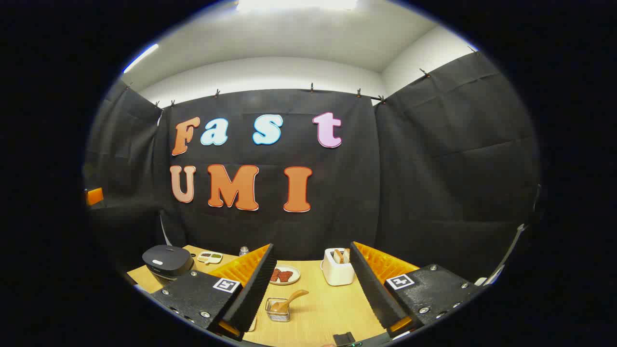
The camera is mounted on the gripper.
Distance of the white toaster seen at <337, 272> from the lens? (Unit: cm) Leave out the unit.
51.6
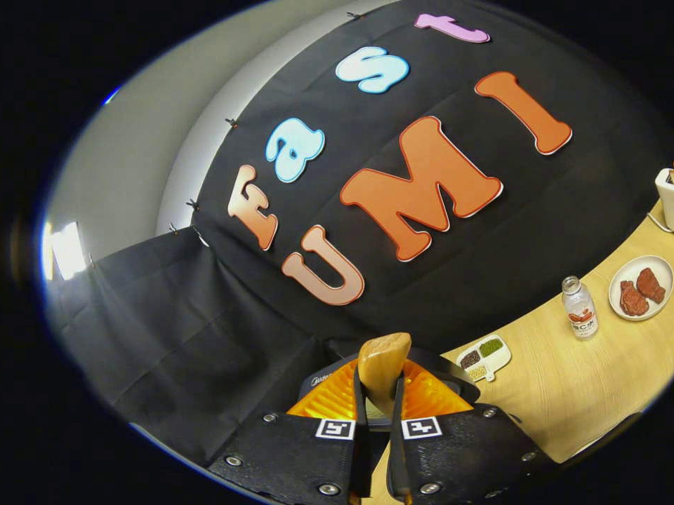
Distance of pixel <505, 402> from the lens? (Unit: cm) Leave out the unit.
27.7
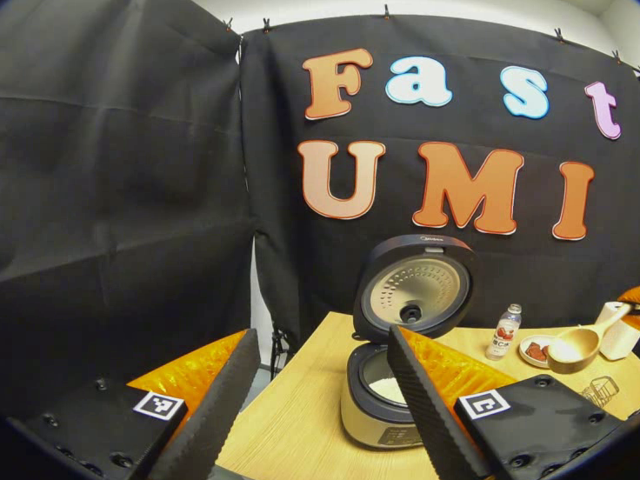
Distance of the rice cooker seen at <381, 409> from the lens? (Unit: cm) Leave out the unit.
33.4
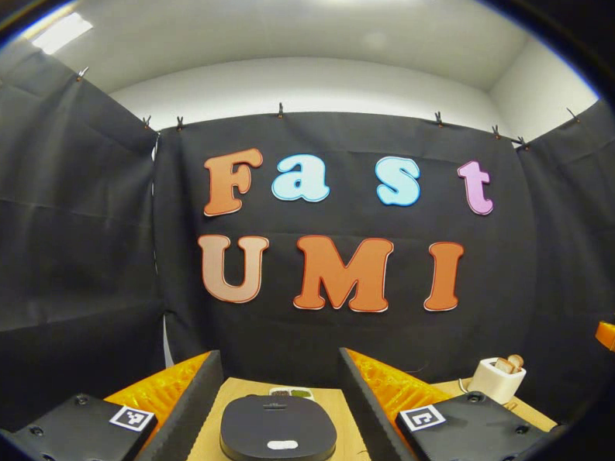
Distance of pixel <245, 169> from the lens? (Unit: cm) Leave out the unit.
103.4
